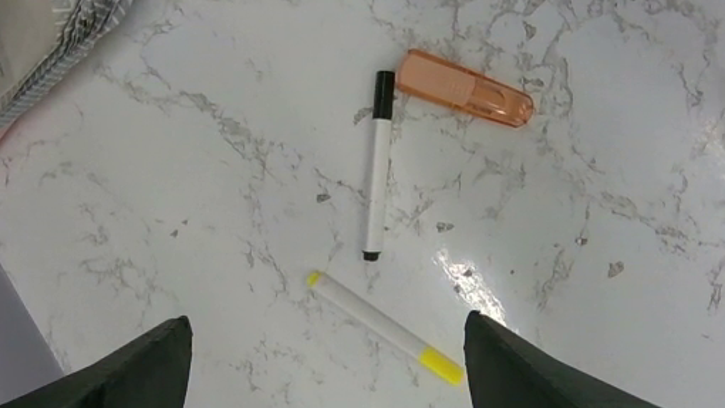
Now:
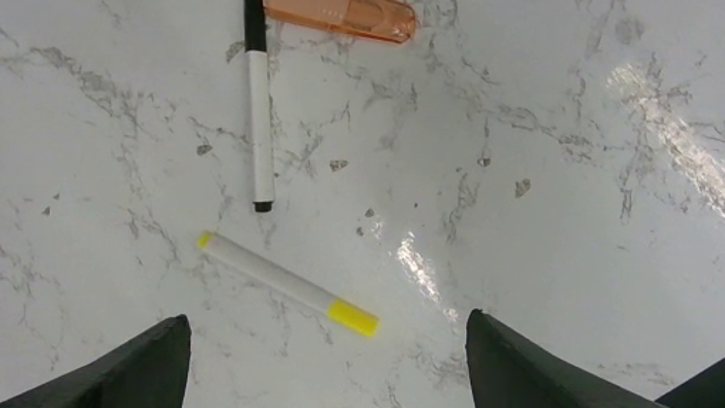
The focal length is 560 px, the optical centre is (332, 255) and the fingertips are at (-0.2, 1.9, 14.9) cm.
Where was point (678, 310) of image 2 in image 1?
out of view
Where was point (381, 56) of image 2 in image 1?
[497, 135]
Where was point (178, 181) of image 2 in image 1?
[296, 222]
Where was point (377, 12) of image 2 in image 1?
[499, 98]
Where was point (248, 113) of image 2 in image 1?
[368, 172]
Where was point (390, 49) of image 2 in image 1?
[505, 130]
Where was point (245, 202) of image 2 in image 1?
[354, 249]
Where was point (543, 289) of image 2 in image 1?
[624, 364]
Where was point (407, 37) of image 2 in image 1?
[523, 122]
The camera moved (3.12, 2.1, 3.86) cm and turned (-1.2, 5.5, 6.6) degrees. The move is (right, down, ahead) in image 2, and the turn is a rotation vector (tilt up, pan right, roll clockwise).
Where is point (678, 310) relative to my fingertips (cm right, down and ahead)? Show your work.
Same point in image 1: out of view, so can't triangulate
Depth ≈ 29.7 cm
Right of the camera ≈ 18.6 cm
Down from the camera ≈ 3.0 cm
From the fingertips = (right, down, depth) - fingertips = (18.6, 3.0, 29.7) - (-0.2, 1.9, 14.9) = (18.8, 1.1, 14.8) cm
Between the fingers? no
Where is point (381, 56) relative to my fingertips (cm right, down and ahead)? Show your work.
Same point in image 1: (497, 135)
Lens distortion: small
With the camera's turn undone = (497, 135) rotated by (1.2, -5.5, -6.6) degrees = (426, 111)
Parallax in y = 111 - 56 = 55 px
Pixels from centre = 111 - 255 = -144 px
Depth = (focal length · move down - pixels from centre · move ahead) / parallax = (560 · 2.1 - (-144) · 3.86) / 55 = (1176 - (-555.84)) / 55 = 1731.84 / 55 = 31.5 cm
Right of the camera = (x - centre x) · depth / focal length = (381 - 332) · 31.5 / 560 = 2.8 cm
Down from the camera = (y - centre y) · depth / focal length = (56 - 255) · 31.5 / 560 = -11.2 cm
From the fingertips = (right, down, depth) - fingertips = (2.8, -11.2, 31.5) - (-0.2, 1.9, 14.9) = (3.0, -13.1, 16.6) cm
Between the fingers? no
